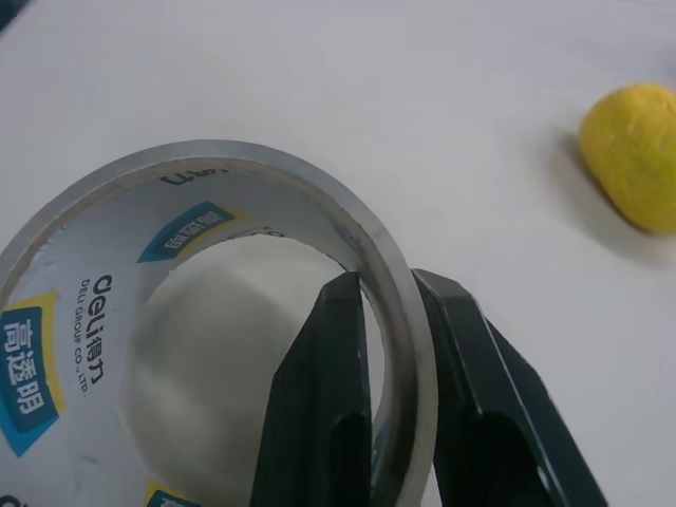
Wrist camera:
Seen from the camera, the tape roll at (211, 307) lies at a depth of 126 millimetres.
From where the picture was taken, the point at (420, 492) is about 65 millimetres away.
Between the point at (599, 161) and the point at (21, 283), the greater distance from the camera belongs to the point at (599, 161).
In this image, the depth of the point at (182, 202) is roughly 91 millimetres.
